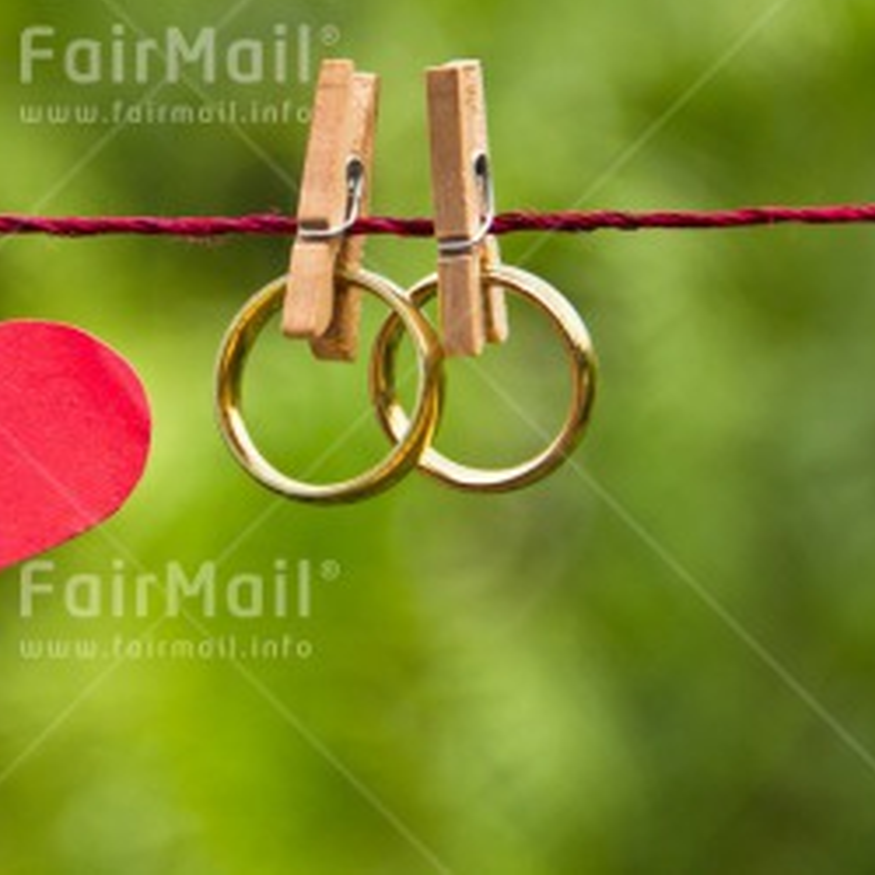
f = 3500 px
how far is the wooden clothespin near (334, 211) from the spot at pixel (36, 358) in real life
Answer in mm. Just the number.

33

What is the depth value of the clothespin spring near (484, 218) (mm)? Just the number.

317

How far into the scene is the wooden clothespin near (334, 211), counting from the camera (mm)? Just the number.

317

